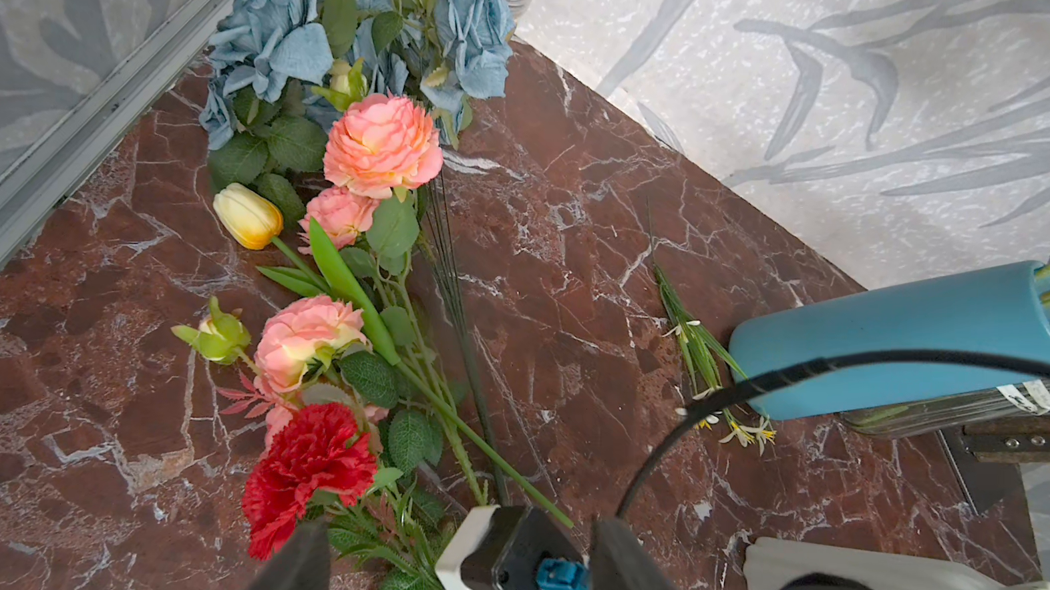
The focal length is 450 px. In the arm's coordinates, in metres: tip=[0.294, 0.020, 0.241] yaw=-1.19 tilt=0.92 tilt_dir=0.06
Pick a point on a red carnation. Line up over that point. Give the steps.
Red carnation: at (309, 466)
Spot straight below the gripper: (344, 510)
Error right in the image ≈ -0.019 m
Error up in the image ≈ 0.020 m
Image right, in the arm's axes = (cos(yaw), sin(yaw)) = (cos(-1.19), sin(-1.19)) = (0.372, -0.928)
Image up, in the arm's axes = (-sin(yaw), cos(yaw)) = (0.928, 0.372)
Move = error right * image right + error up * image up = -0.019 * (0.372, -0.928) + 0.020 * (0.928, 0.372) = (0.011, 0.025) m
New position = tip + move = (0.294, 0.020) + (0.011, 0.025) = (0.305, 0.045) m
Distance to move = sqrt(0.011^2 + 0.025^2) = 0.027 m
Already lined up (within 0.02 m)? 0.027 >= 0.02, so no
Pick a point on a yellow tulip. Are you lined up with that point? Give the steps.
Yellow tulip: at (246, 215)
Spot straight below the gripper: (344, 510)
Error right in the image ≈ -0.073 m
Error up in the image ≈ 0.166 m
Image right, in the arm's axes = (cos(yaw), sin(yaw)) = (cos(-1.19), sin(-1.19)) = (0.372, -0.928)
Image up, in the arm's axes = (-sin(yaw), cos(yaw)) = (0.928, 0.372)
Move = error right * image right + error up * image up = -0.073 * (0.372, -0.928) + 0.166 * (0.928, 0.372) = (0.127, 0.129) m
New position = tip + move = (0.294, 0.020) + (0.127, 0.129) = (0.421, 0.149) m
Distance to move = sqrt(0.127^2 + 0.129^2) = 0.181 m
Lined up (within 0.02 m)? 0.181 >= 0.02, so no
